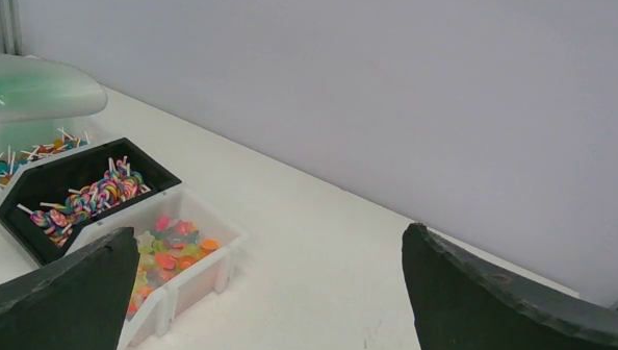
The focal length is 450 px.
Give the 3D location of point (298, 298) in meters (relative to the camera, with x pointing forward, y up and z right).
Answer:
(0.558, -0.153, -0.015)

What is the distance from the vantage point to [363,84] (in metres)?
0.674

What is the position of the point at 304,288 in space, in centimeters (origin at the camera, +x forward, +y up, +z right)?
(57.2, -14.4, -0.7)

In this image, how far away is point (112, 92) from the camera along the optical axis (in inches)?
33.63

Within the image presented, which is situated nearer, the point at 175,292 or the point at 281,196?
the point at 175,292

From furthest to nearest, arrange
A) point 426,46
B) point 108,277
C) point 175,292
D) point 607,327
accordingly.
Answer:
point 426,46 > point 175,292 > point 108,277 > point 607,327

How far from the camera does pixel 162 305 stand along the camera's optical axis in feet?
1.402

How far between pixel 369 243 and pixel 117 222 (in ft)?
1.198

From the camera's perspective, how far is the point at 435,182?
70.7 centimetres

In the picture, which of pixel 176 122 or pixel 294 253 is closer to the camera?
pixel 294 253

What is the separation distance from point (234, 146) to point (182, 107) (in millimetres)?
124

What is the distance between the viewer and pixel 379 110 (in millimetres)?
684

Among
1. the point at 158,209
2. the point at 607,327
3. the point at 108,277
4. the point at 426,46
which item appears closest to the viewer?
the point at 607,327

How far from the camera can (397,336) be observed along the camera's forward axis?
1.808 ft

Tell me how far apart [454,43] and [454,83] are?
54 mm

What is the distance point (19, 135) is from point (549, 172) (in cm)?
73.4

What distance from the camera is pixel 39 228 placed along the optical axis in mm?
483

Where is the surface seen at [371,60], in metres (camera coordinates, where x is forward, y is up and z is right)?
(0.654, 0.163, 0.088)

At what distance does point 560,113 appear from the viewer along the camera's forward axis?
1.968 ft

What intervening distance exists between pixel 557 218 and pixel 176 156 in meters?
0.584

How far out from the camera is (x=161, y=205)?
1.752 feet

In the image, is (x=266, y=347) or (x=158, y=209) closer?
(x=266, y=347)

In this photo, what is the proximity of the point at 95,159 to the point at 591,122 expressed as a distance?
25.09 inches
